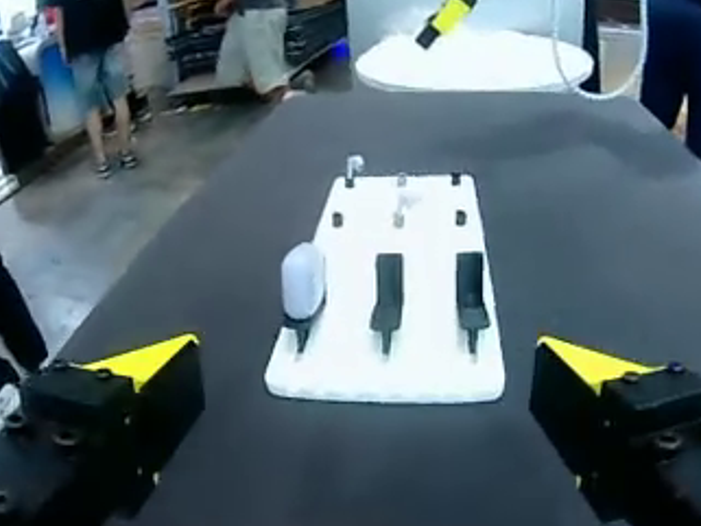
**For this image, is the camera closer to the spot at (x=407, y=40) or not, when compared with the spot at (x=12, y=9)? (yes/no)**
Yes.

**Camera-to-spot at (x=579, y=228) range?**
407 millimetres.

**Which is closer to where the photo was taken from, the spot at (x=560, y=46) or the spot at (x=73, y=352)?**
The spot at (x=73, y=352).

